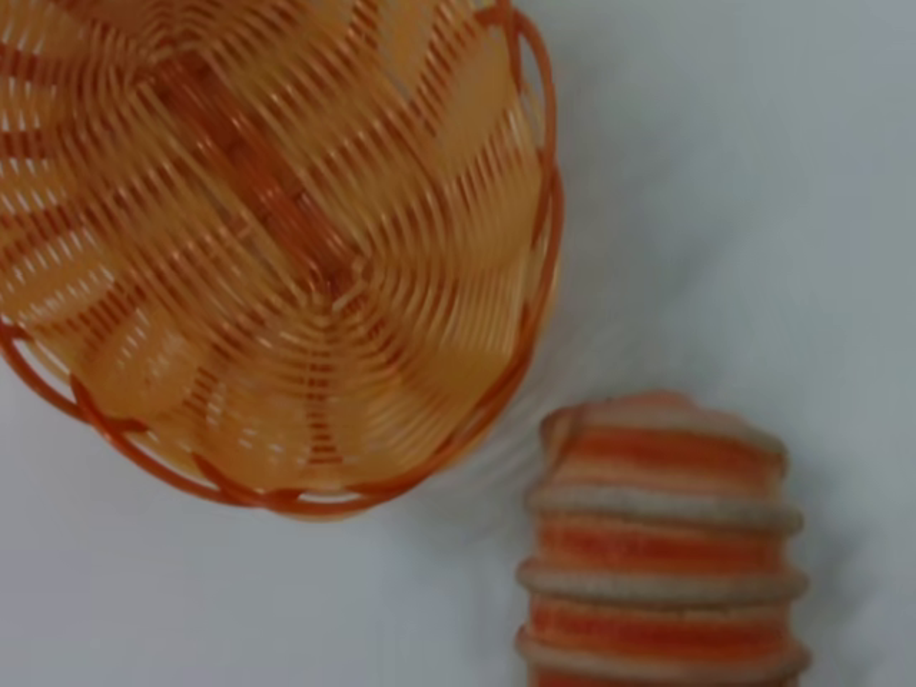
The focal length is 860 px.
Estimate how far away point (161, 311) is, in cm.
20.6
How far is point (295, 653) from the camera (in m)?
0.208
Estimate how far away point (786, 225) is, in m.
0.218
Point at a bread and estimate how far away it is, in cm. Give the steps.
Pixel: (657, 571)
Endpoints: (534, 539), (790, 539)
Size in the image = 790 - 534 = 256 px
Real size ~ 5.3 cm
Distance from the camera = focal length * real size / size in the image = 860 * 5.3 / 256 = 17.8 cm
